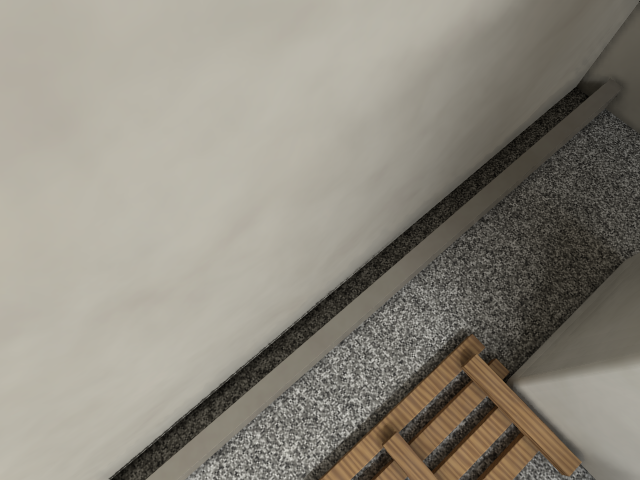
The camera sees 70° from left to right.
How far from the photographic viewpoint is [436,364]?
2034 mm

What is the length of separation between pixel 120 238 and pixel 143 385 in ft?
2.440

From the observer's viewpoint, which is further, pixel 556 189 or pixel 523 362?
pixel 556 189

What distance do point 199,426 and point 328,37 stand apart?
1764 millimetres

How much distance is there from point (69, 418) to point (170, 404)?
574mm

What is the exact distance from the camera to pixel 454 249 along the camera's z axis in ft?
7.325

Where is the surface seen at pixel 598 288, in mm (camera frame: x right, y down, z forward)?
(1289, 224, 2101)

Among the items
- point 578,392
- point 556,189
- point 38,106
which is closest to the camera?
point 38,106

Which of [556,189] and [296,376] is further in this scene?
[556,189]

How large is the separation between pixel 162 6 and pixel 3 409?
807mm

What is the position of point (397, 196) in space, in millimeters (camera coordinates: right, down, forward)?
(286, -161, 1676)

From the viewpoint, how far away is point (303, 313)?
206.5cm

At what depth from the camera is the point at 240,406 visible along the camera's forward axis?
181.3 centimetres

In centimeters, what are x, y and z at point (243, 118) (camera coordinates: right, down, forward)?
(-11.8, -18.8, 70.1)

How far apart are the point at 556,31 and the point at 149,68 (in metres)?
1.481

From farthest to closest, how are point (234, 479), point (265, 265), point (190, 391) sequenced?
point (234, 479), point (190, 391), point (265, 265)

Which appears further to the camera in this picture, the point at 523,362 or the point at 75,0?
the point at 523,362

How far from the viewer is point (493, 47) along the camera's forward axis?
121.6 cm

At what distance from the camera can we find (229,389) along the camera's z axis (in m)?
2.010

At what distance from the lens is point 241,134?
728 millimetres

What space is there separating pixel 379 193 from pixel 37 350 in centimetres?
104.1

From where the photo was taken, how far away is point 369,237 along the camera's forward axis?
185.1 cm

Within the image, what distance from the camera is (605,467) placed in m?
1.682
